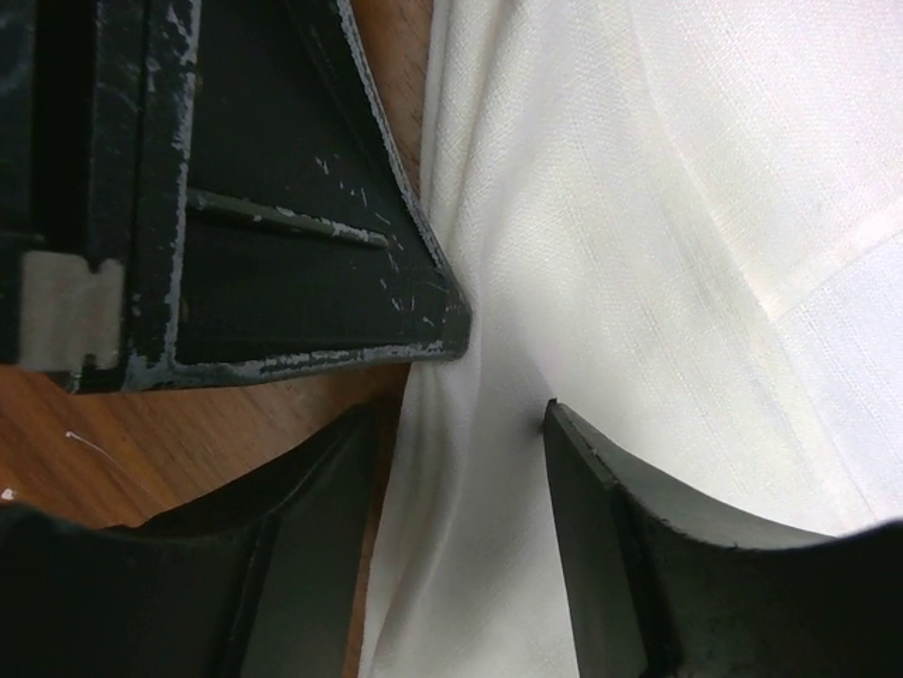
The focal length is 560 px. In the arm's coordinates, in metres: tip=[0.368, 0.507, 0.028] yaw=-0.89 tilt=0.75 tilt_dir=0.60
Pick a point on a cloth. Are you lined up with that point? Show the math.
Cloth: at (663, 182)
Spot straight below the gripper: (456, 409)
Offset right in the picture: about 0.055 m
Offset up in the picture: about 0.061 m
Picture right, in the arm's axes = (cos(yaw), sin(yaw)) = (cos(-0.89), sin(-0.89)) = (0.629, -0.777)
Picture up, in the arm's axes = (-sin(yaw), cos(yaw)) = (0.777, 0.629)
Move = offset right * picture right + offset up * picture up = 0.055 * (0.629, -0.777) + 0.061 * (0.777, 0.629) = (0.082, -0.004) m
New position = tip + move = (0.368, 0.507) + (0.082, -0.004) = (0.450, 0.503) m
Length of the move = sqrt(0.082^2 + (-0.004)^2) = 0.082 m
Lined up (within 0.02 m)? 0.082 >= 0.02, so no
